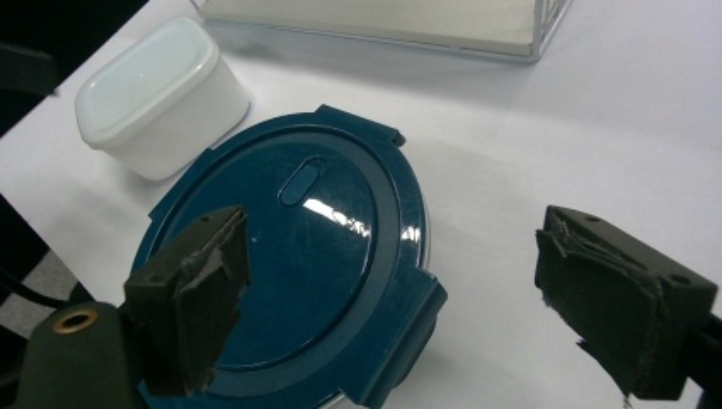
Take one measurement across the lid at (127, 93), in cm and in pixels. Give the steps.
True size ≈ 12.4 cm
Opposite edges: (81, 130), (206, 33)
Size in the image = √((206 − 81)² + (130 − 33)²) = 158 px
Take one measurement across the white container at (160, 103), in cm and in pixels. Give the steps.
True size ≈ 11.3 cm
Opposite edges: (98, 149), (221, 59)
Size in the image = √((221 − 98)² + (149 − 59)²) = 152 px
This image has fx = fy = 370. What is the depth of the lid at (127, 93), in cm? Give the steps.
Depth = focal length × true size / size in the image = 370 × 12.4 / 158 = 29.0 cm
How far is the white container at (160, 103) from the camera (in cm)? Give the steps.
Depth = focal length × true size / size in the image = 370 × 11.3 / 152 = 27.5 cm
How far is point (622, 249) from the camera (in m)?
0.071
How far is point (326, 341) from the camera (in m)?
0.131
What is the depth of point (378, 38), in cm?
31.3
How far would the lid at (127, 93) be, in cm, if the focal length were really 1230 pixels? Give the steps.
Depth = focal length × true size / size in the image = 1230 × 12.4 / 158 = 96.5 cm
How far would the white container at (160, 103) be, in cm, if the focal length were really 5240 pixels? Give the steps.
Depth = focal length × true size / size in the image = 5240 × 11.3 / 152 = 389.6 cm
